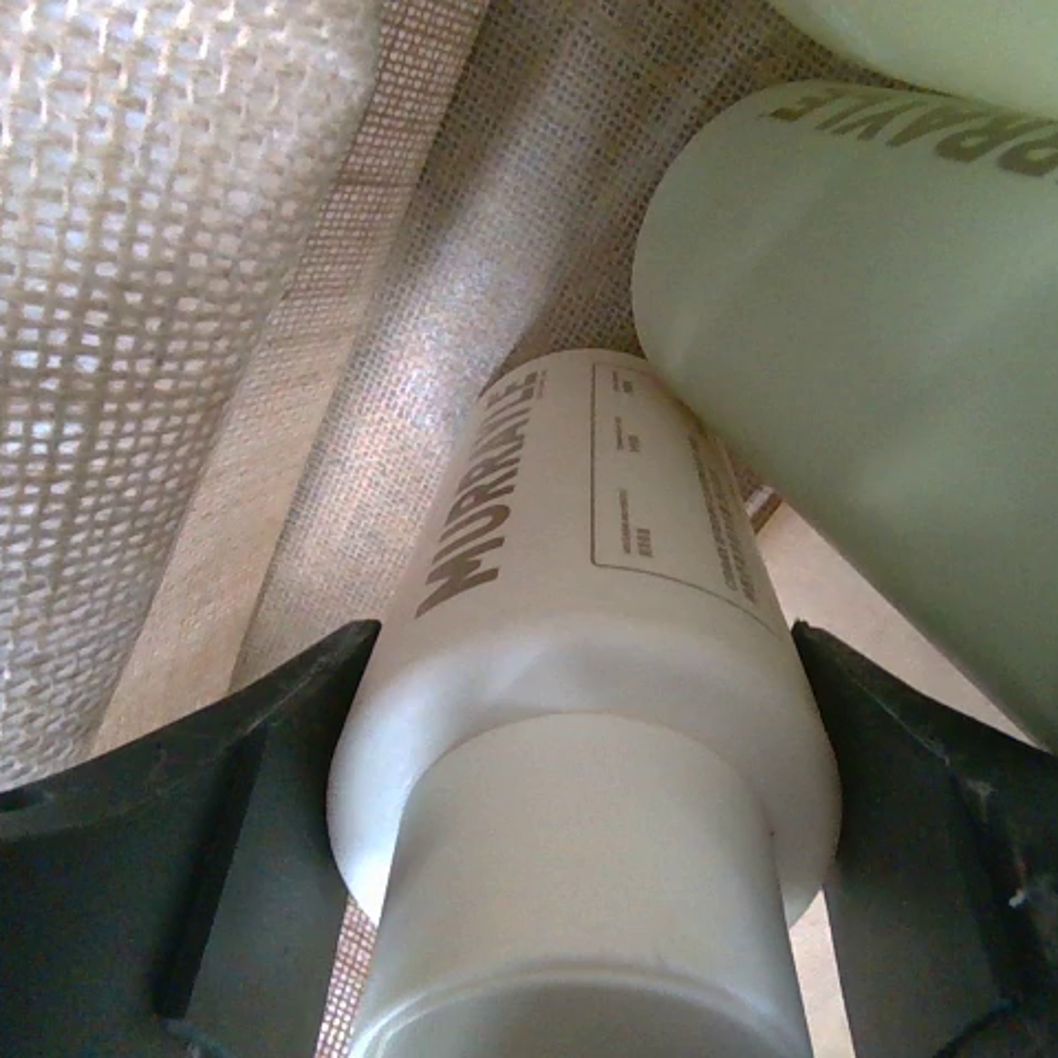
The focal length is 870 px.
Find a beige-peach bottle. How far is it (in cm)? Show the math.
Position in the image: (587, 664)
Endpoints: (353, 704), (814, 704)
Size in pixels = 814 − 353 = 461 px
True size ≈ 5.8 cm
Distance from the camera = focal length × true size ÷ size in pixels = 870 × 5.8 ÷ 461 = 10.9 cm
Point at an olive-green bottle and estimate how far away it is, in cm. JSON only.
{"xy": [966, 375], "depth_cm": 10.3}
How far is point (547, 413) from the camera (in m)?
0.166
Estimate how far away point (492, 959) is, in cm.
7.7
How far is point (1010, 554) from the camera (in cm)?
9.8
